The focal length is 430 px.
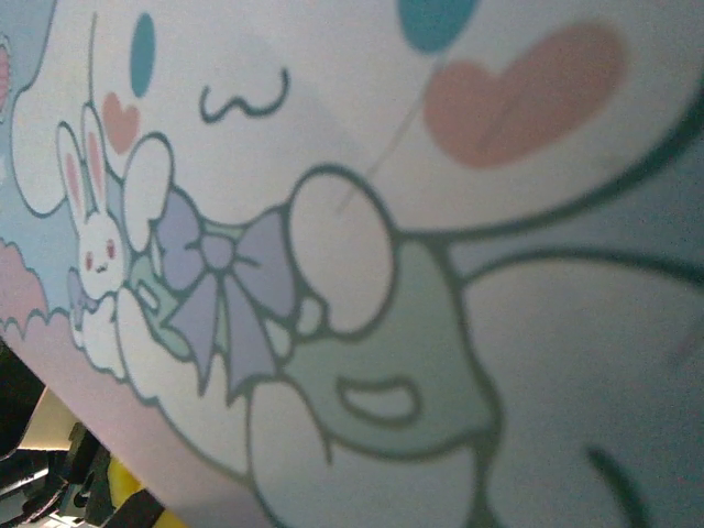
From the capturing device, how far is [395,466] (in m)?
0.055

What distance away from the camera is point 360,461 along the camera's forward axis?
58 mm
